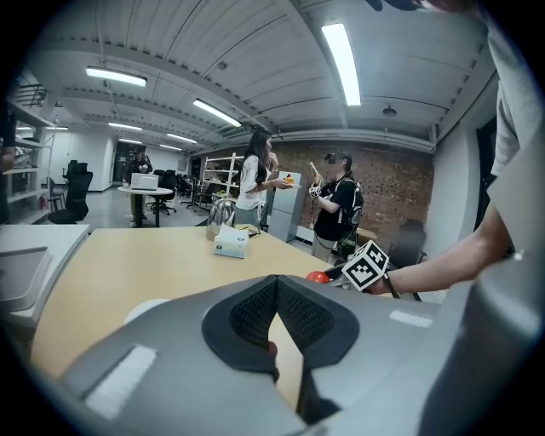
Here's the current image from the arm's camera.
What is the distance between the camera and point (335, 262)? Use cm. 218.7 centimeters
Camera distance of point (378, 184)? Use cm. 206.4 centimeters
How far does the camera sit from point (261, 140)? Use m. 1.013 meters
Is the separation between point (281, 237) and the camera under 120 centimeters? nope
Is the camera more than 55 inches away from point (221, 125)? yep
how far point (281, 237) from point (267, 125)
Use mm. 2753 millimeters
